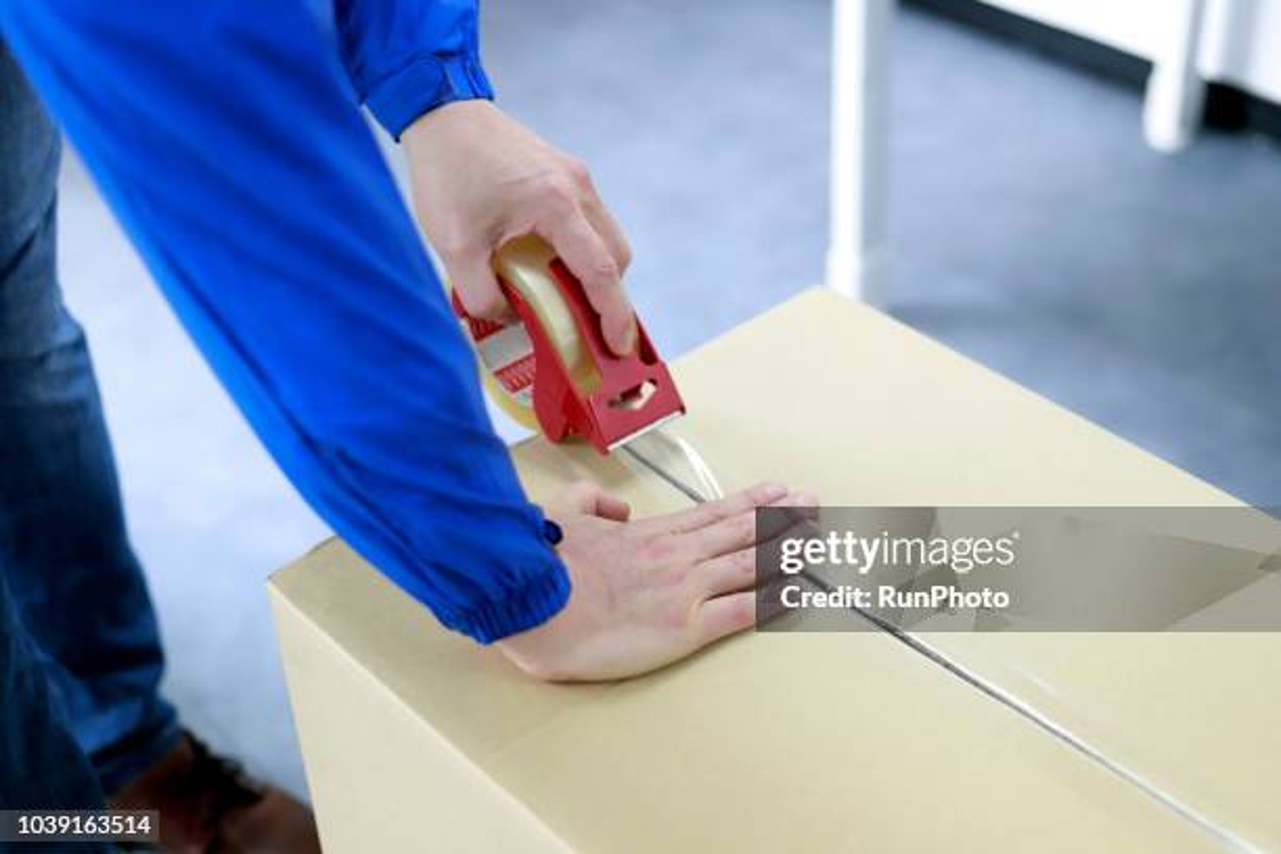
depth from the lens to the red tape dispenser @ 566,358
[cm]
151.9 centimeters
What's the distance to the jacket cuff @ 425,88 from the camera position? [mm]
1534 millimeters
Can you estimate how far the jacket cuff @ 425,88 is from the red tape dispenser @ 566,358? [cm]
18.5 centimeters
